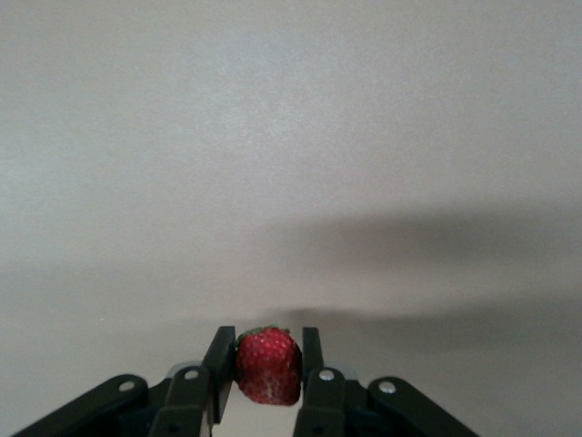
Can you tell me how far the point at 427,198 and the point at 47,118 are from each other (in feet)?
0.755

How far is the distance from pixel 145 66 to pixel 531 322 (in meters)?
0.253

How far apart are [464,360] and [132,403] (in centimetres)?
16.7

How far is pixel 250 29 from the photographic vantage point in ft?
0.614

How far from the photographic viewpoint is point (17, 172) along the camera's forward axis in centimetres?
22.4

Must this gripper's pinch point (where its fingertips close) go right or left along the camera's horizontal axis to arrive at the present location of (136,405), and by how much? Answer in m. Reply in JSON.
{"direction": "left", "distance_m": 0.036}

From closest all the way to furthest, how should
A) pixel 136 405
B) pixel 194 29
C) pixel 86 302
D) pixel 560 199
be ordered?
pixel 136 405 < pixel 560 199 < pixel 194 29 < pixel 86 302

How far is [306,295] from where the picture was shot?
20.1cm

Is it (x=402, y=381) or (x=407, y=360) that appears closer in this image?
(x=402, y=381)

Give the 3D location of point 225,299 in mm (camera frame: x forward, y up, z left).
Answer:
(210, -48, 40)

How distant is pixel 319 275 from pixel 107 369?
0.158 m

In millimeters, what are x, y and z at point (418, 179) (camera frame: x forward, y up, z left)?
(182, 21, -65)

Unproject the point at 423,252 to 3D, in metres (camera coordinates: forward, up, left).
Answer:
(0.187, -0.017, -0.069)

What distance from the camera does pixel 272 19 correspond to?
0.606ft

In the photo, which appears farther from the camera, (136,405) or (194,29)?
(194,29)

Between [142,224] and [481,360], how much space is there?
0.209 m

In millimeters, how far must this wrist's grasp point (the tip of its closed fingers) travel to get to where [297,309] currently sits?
43

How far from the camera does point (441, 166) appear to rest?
180 millimetres

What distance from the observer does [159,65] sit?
0.651ft

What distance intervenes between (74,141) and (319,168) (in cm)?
15.2

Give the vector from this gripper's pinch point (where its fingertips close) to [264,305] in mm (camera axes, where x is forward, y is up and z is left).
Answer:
(43, 10, 6)

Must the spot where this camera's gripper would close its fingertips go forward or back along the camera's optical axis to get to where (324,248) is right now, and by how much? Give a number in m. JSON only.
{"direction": "forward", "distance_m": 0.032}

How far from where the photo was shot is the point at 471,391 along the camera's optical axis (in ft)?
0.629

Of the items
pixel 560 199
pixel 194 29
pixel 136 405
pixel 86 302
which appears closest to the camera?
pixel 136 405

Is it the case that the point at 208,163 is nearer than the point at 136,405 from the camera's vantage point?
No

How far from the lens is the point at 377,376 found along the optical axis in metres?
0.200

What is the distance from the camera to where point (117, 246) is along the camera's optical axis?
21.9 cm
